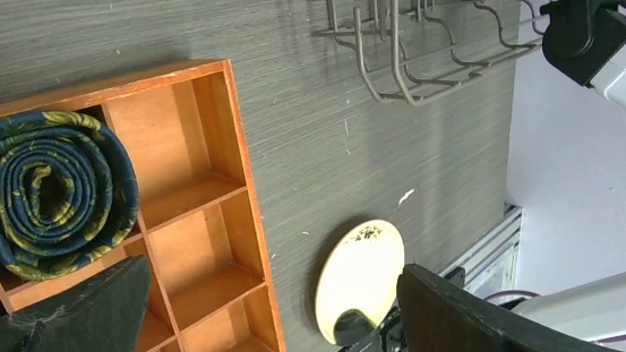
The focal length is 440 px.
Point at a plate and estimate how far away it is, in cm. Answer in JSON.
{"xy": [362, 269], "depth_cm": 52.0}
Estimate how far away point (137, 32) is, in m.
0.292
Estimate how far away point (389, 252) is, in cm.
53.8
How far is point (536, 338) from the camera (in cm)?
8.2
